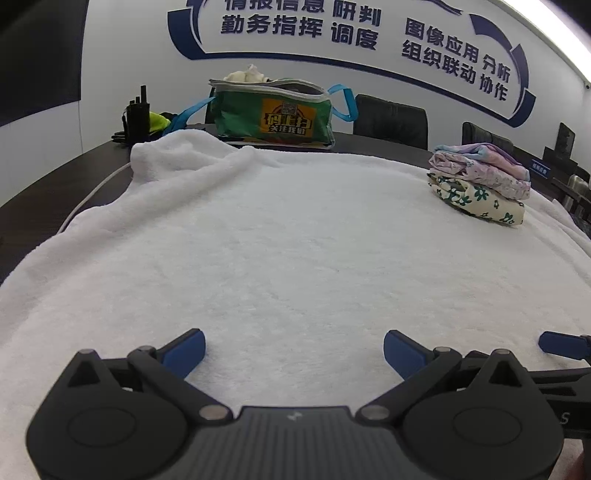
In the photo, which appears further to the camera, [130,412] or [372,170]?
[372,170]

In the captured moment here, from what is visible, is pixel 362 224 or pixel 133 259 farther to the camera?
pixel 362 224

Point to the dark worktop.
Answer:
[55,177]

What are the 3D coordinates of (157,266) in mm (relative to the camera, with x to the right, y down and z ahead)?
(-112, -1, 202)

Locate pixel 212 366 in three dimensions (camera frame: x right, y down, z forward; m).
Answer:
(-0.046, 0.055, 0.141)

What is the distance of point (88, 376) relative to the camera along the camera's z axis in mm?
69

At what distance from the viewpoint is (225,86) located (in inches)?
19.82

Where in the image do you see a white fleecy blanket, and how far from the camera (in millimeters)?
[296,240], 255 millimeters

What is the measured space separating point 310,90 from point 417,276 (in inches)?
20.24

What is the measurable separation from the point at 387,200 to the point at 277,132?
342 mm

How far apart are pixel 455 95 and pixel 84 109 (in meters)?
3.510

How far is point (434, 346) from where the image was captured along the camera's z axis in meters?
0.167

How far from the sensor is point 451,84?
6.489 ft

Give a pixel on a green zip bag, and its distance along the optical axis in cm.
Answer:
(272, 115), 54.7 cm

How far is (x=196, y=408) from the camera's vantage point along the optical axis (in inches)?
2.39

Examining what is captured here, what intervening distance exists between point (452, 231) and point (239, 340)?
0.304 m

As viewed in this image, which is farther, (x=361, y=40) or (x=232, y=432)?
(x=361, y=40)

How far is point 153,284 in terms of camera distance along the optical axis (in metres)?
0.185

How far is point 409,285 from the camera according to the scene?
0.715ft

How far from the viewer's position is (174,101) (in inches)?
81.19
